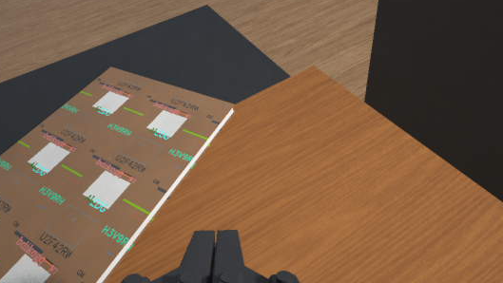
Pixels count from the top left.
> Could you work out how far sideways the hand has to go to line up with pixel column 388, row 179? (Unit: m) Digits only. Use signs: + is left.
-0.116
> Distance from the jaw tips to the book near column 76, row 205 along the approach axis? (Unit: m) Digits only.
0.126
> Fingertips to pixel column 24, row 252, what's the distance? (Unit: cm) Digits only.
18.1
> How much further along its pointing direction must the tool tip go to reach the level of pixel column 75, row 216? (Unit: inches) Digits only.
4.6
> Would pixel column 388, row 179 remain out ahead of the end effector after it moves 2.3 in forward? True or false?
true
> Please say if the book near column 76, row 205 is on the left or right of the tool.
left
